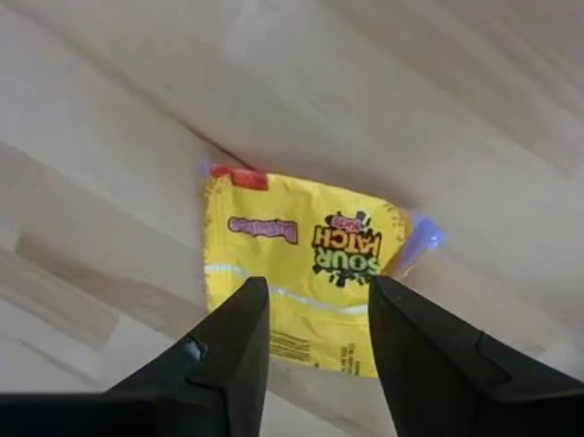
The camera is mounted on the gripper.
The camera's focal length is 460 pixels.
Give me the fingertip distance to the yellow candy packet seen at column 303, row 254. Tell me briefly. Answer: About 3.1 centimeters.
